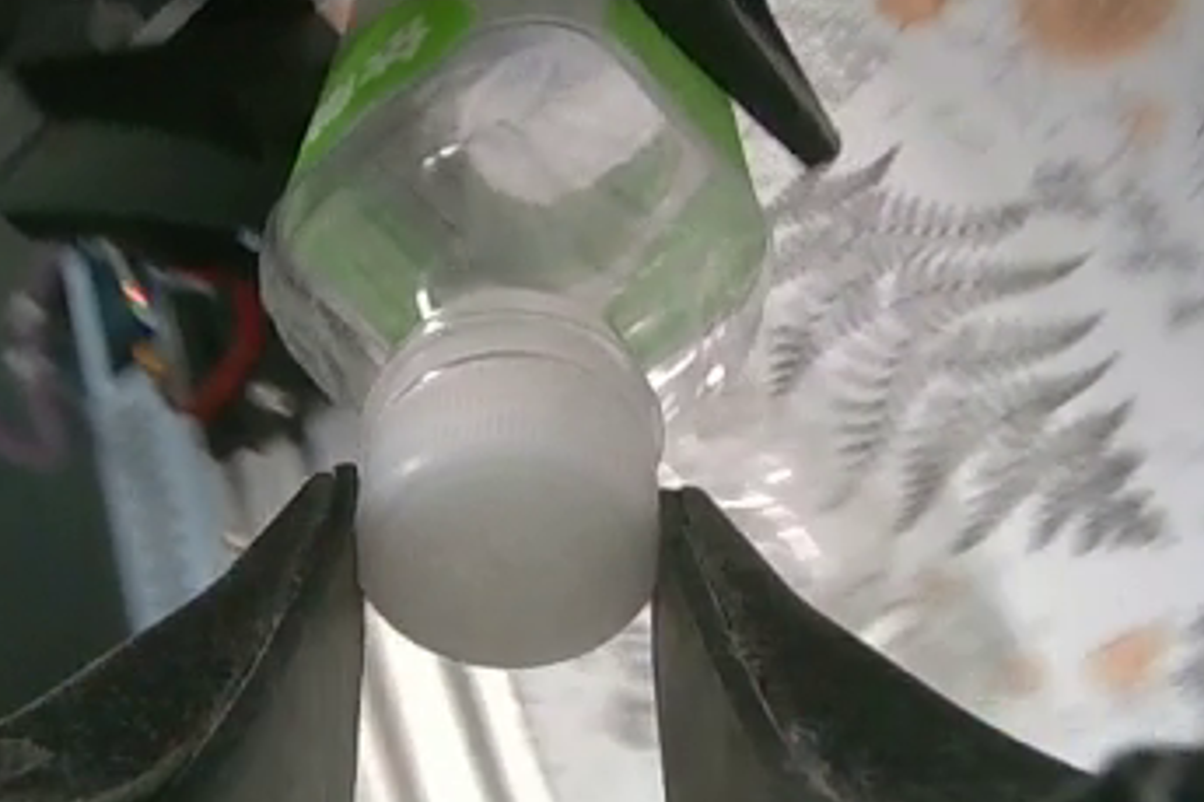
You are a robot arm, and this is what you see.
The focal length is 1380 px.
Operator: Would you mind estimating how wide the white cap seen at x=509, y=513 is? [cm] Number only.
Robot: 3.0
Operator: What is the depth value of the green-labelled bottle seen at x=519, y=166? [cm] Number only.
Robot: 17.2
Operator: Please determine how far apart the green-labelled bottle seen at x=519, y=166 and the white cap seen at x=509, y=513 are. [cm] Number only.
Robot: 5.3
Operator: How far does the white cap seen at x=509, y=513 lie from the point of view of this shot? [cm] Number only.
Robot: 13.6
